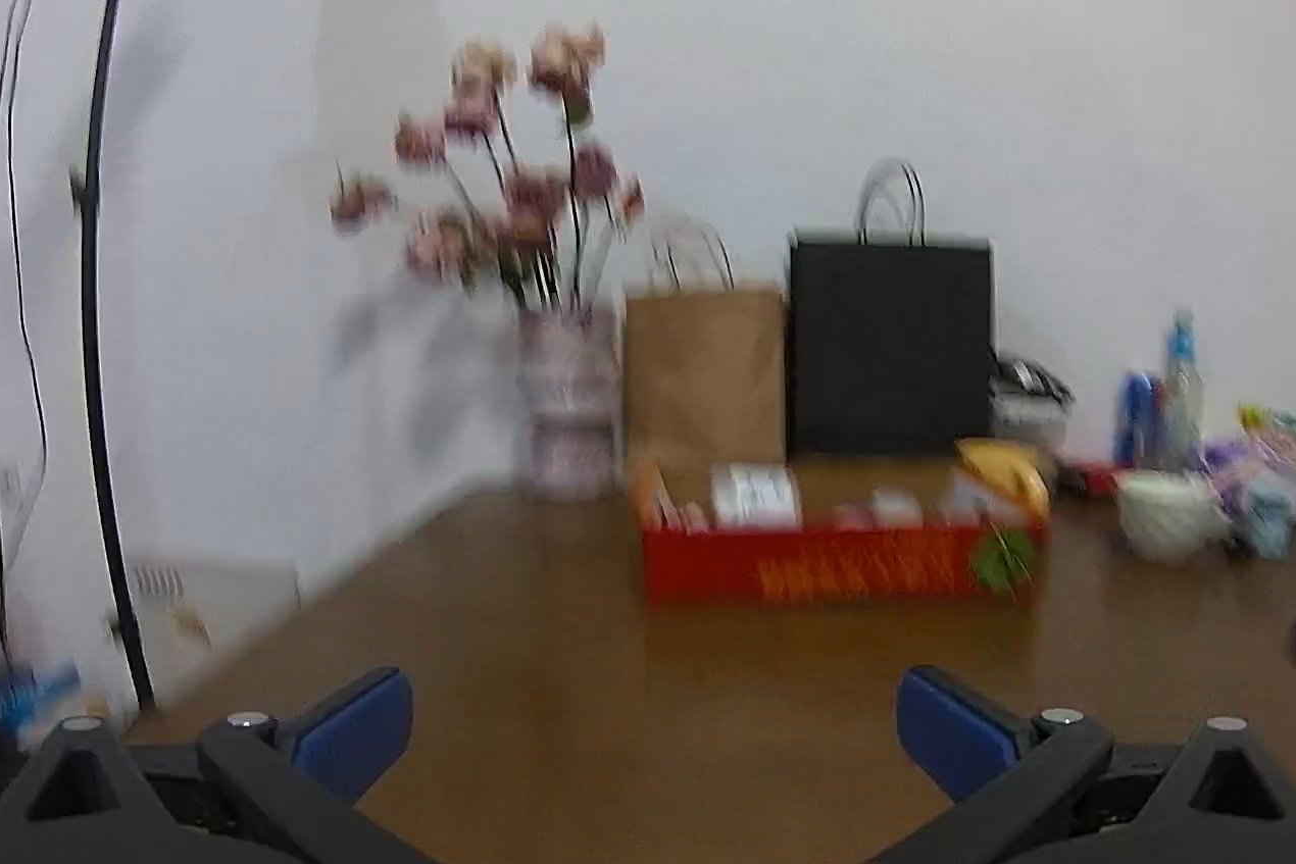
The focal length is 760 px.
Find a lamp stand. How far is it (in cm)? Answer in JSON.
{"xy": [91, 313], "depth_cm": 75.5}
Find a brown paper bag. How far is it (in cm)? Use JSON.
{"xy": [707, 374], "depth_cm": 96.9}
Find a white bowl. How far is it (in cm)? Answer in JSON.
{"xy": [1165, 512], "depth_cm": 63.2}
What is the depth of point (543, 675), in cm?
47.9
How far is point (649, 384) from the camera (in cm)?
99.7
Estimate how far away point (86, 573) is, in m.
1.235
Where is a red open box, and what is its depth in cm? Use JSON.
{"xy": [839, 565], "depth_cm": 56.8}
